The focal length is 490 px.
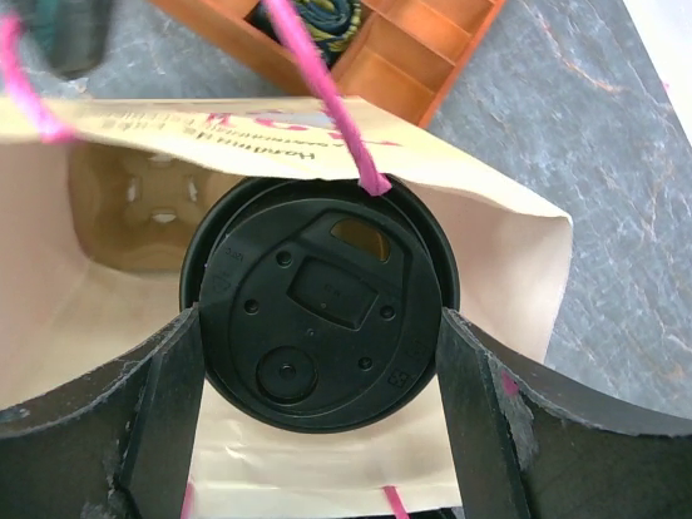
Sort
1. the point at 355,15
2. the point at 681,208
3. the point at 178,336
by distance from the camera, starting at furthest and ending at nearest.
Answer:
the point at 681,208, the point at 355,15, the point at 178,336

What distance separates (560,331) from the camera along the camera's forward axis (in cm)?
45.4

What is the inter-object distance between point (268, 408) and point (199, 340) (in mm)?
32

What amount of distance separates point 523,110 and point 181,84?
330 mm

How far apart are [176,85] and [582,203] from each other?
39.7 cm

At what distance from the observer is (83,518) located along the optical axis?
0.071 meters

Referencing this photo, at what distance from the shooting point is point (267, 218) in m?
0.134

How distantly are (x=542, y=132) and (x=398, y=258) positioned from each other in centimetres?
41.9

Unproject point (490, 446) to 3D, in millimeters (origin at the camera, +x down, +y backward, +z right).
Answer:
(38, -102, 30)

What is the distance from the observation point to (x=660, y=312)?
48.3cm

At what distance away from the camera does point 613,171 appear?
506mm

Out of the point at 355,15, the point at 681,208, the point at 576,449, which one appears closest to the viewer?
the point at 576,449

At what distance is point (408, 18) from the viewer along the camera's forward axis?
479 millimetres

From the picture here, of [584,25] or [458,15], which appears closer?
[458,15]

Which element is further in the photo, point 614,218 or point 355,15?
point 614,218

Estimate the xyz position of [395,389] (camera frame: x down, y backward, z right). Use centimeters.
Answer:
(4.0, -15.1, 1.5)

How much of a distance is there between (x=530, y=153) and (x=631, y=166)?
117mm

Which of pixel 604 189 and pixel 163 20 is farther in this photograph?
pixel 604 189

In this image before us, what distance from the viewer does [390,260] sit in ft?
0.458

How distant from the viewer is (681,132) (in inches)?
21.21

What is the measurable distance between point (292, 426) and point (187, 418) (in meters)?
0.039

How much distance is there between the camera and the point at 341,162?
0.135 meters

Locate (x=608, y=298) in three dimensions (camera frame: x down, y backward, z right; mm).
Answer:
(38, -472, 249)
